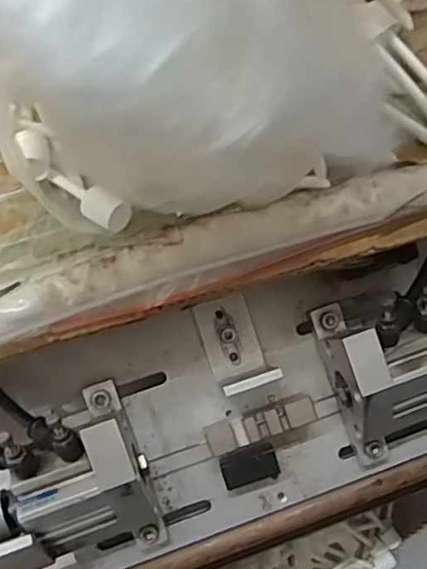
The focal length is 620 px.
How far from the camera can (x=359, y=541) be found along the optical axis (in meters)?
0.65

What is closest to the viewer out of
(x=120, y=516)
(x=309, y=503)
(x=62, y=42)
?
(x=62, y=42)

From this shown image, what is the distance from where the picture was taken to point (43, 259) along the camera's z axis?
34.4 cm

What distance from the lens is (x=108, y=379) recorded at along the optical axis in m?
0.41

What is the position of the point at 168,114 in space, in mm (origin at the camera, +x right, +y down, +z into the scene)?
(-15, -55, 211)

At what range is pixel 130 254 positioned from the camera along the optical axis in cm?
33.1

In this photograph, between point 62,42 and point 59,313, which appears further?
point 59,313

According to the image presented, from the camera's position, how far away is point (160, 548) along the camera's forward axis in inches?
15.59

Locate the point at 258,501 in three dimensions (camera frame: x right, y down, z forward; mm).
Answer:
(30, 146, 405)

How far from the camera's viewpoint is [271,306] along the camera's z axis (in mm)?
424

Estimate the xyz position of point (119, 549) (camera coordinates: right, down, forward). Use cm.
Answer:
(-6.2, 17.5, 39.7)

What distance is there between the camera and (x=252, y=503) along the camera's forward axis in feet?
1.33

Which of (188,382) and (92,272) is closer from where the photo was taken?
(92,272)

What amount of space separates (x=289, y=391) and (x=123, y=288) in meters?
0.15

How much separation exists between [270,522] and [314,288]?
0.535 ft

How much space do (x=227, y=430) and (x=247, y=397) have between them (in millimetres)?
42

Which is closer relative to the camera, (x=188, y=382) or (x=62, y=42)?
(x=62, y=42)

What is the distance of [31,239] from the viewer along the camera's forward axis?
1.155 ft

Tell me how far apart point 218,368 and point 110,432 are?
96 millimetres

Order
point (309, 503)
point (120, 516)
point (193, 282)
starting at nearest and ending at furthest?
point (193, 282)
point (120, 516)
point (309, 503)

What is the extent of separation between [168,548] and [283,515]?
0.263ft

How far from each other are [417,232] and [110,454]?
0.686 ft

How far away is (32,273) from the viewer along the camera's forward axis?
333 mm
